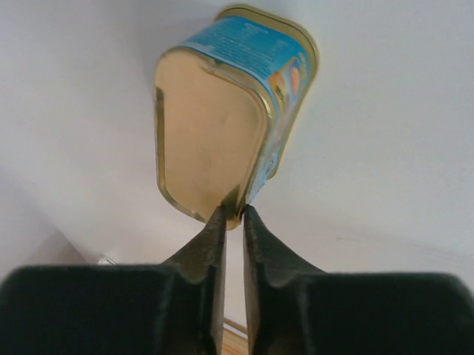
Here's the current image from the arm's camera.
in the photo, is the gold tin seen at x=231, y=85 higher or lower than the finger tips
Higher

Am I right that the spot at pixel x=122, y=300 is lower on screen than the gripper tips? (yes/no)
Yes

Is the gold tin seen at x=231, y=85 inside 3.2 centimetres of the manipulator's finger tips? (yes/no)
No

